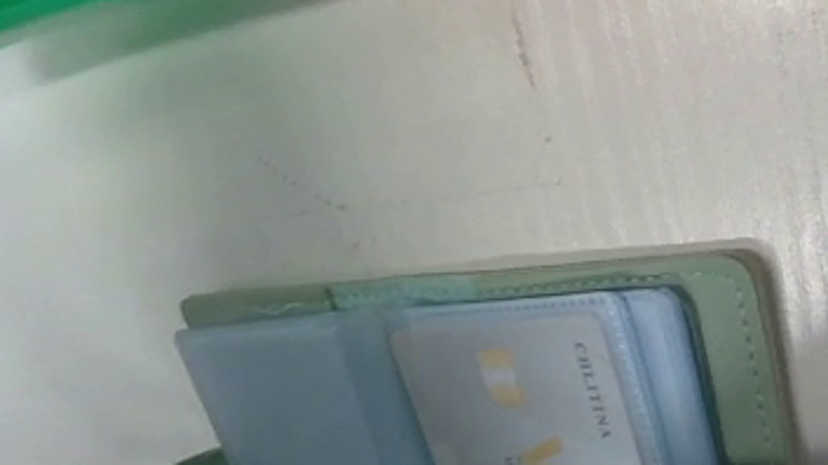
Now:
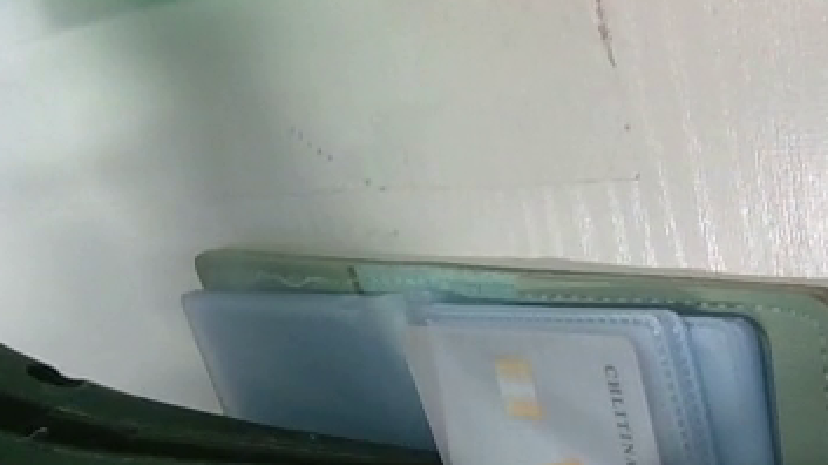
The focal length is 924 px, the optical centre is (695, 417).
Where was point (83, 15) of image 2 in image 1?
[68, 72]
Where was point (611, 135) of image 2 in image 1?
[536, 147]
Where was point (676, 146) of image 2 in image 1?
[591, 153]
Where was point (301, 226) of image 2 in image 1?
[269, 250]
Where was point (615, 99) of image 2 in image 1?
[538, 117]
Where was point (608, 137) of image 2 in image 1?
[534, 149]
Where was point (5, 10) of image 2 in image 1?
out of view
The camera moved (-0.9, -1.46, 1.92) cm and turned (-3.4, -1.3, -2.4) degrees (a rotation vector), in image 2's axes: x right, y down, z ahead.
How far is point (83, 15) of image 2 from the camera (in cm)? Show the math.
In image 1: (68, 72)
Lens distortion: too large to triangulate
Depth ≈ 19.4 cm
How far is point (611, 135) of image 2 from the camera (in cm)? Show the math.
In image 1: (536, 147)
Lens distortion: small
Corrected for the turn = (536, 147) rotated by (3.4, 1.3, 2.4) degrees = (567, 81)
Parallax in y = 81 - 135 = -54 px
Pixels from centre = 81 - 417 = -336 px
Depth = (focal length * move down - pixels from centre * move ahead) / parallax = (924 * (-1.46) - (-336) * 1.92) / (-54) = (-1349.04 - (-645.12)) / (-54) = -703.92 / (-54) = 13.0 cm
